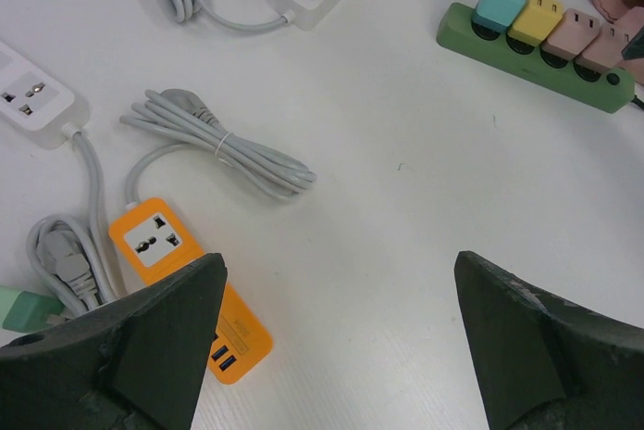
Input: If a bug swapped left and right in a detector, which object would it wrongly call the right one, the teal plug at <16, 309> or the yellow plug at <538, 18>?
Output: the teal plug
Input: If a divider were set up midway between the yellow plug at <538, 18> and the teal plug at <16, 309>, which compartment would the yellow plug at <538, 18> end up in, from the camera's view: left or right?
Output: right
Input: Suppose the image is mirrored top-to-bottom; is the yellow plug at <538, 18> then positioned lower in it than the teal plug at <16, 309>?
Output: yes
Input: Would a depth camera at this viewpoint give the teal plug at <16, 309> a greater depth reading than the yellow plug at <538, 18>?
Output: no
